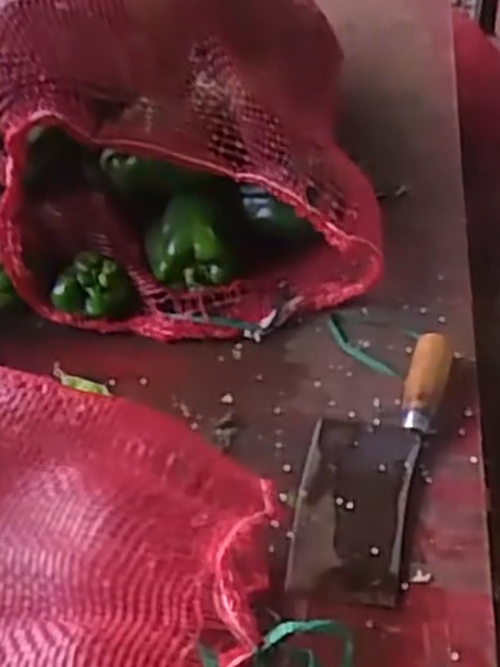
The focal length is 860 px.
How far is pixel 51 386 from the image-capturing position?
601 mm

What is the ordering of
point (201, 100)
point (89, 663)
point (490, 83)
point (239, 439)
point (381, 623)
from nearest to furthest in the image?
point (89, 663) < point (381, 623) < point (239, 439) < point (201, 100) < point (490, 83)

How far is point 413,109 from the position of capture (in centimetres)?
119.8

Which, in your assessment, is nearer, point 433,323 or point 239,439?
point 239,439

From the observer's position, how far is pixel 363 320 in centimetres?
84.9

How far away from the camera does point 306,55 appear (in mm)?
1012

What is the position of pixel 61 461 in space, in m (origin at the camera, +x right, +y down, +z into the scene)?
(-0.123, 0.084, 0.566)

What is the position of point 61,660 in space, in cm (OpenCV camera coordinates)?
(-10.0, 17.3, 45.7)

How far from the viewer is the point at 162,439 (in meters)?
0.583

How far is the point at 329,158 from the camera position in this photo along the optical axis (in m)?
0.885

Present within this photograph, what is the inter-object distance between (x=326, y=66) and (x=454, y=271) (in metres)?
0.297

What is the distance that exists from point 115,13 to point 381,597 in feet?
1.992

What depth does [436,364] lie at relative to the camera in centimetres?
75.5

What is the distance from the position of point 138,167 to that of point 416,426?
1.275 ft

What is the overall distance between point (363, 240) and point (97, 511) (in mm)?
417

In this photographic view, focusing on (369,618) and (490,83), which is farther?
(490,83)

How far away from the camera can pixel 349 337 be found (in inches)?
32.60

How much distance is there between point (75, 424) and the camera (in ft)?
1.911

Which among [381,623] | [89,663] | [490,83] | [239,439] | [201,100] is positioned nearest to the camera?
[89,663]

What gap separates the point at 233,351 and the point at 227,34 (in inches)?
14.36

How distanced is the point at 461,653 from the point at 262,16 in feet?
2.312

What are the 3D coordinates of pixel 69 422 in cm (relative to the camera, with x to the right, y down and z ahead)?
(-12.1, 6.0, 58.3)

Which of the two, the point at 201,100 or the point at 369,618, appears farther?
the point at 201,100
